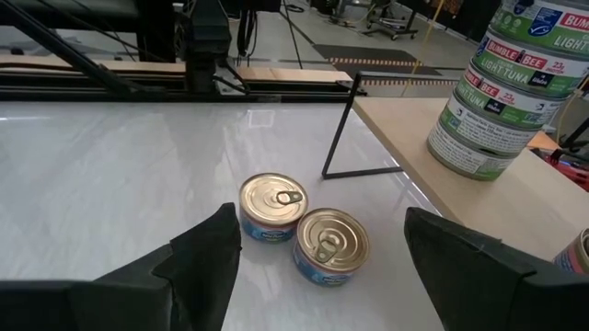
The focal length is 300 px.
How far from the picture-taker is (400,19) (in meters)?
5.25

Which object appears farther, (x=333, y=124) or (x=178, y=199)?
(x=333, y=124)

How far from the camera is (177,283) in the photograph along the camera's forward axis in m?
0.06

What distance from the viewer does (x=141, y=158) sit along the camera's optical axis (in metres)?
0.44

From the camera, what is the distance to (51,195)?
36.3 cm

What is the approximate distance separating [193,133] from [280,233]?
258 millimetres

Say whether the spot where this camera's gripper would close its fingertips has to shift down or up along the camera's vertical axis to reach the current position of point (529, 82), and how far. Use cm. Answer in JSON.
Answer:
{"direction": "up", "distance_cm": 8.7}

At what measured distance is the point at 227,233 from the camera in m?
0.09

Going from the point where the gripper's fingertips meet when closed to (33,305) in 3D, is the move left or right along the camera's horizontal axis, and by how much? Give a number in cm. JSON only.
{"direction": "left", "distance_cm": 4.2}

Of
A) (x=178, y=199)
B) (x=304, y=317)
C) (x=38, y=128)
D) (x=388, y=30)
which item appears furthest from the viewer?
(x=388, y=30)

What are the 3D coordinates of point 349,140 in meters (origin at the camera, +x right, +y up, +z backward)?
(0.099, 0.055, -0.589)

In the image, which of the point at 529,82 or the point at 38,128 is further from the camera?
the point at 38,128

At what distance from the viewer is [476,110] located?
0.881 feet

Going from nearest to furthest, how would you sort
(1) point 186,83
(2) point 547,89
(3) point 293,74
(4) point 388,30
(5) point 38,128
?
(2) point 547,89 < (5) point 38,128 < (1) point 186,83 < (3) point 293,74 < (4) point 388,30

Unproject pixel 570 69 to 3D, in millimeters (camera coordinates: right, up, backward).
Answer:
(205, 75, -224)

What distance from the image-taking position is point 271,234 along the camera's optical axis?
0.36 meters

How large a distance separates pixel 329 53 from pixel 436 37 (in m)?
2.76

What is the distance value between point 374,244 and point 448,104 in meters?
0.20

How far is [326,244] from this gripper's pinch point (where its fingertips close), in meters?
0.24

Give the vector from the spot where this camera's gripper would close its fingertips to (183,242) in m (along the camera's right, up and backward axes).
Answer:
(-0.040, 0.000, 0.034)

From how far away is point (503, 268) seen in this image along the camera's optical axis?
0.206 ft

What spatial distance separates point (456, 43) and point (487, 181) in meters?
5.88

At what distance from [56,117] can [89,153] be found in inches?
4.47

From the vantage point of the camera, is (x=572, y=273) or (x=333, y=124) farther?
(x=333, y=124)

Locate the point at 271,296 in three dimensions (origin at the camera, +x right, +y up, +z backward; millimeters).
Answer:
(-30, -138, -321)

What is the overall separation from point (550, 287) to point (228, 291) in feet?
0.26

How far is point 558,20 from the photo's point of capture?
21.0 centimetres
